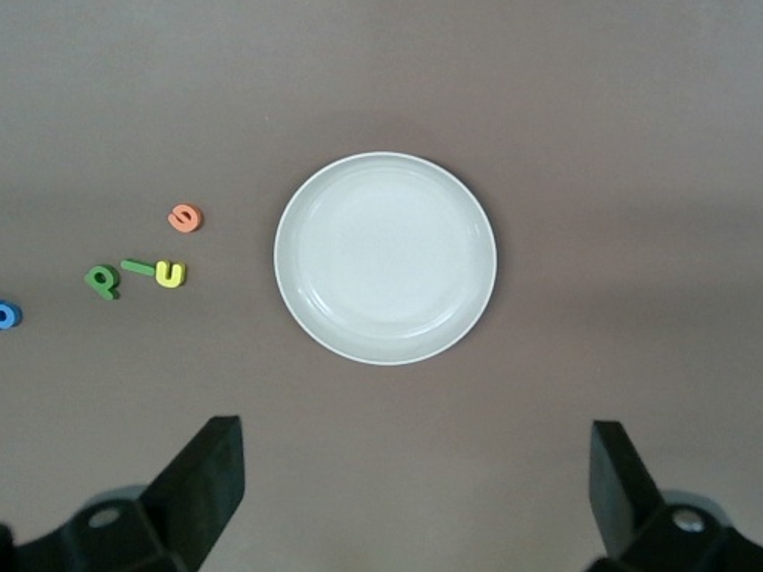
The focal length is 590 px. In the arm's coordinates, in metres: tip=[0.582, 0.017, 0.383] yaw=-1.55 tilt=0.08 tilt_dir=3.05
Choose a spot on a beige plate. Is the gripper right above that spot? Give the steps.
Beige plate: pixel (383, 259)
Where the gripper would land: (448, 203)
Gap right in the picture: about -0.062 m
Gap up in the picture: about -0.054 m
Picture right, in the arm's axes = (cos(yaw), sin(yaw)) = (cos(-1.55), sin(-1.55)) = (0.021, -1.000)
Picture up, in the arm's axes = (-sin(yaw), cos(yaw)) = (1.000, 0.021)
Move = gap right * picture right + gap up * picture up = -0.062 * (0.021, -1.000) + (-0.054) * (1.000, 0.021) = (-0.055, 0.061) m
Target = tip + move = (0.582, 0.017) + (-0.055, 0.061) = (0.527, 0.078) m
Length of the move = sqrt((-0.055)^2 + 0.061^2) = 0.082 m
Lined up (within 0.02 m)? 0.082 >= 0.02, so no
